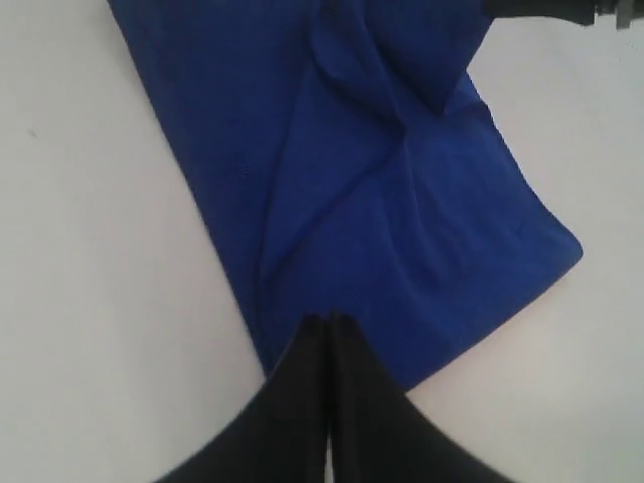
Find the depth of the towel @ (403, 201). Answer in centimetres. Answer in JSON.
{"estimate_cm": 36.5}
How much distance separates the camera from the surface at (239, 362)? Answer in centimetres. Answer in JSON.
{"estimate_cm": 29.1}
I'm wondering how far the surface at (492, 69) is from the towel @ (403, 201). Answer in centimetres. Answer in JSON.
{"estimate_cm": 21.2}
what's the gap in depth from the surface at (172, 275) to the surface at (629, 212)
Answer in centimetres. Answer in JSON.
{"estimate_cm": 20.1}
Give the depth of the surface at (105, 114) relative to the camera. Answer in centimetres. Answer in JSON.
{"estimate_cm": 31.5}
Which of the surface at (492, 69) and the surface at (55, 147) is at the front, depth-wise? Answer in JSON.
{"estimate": "surface at (55, 147)"}
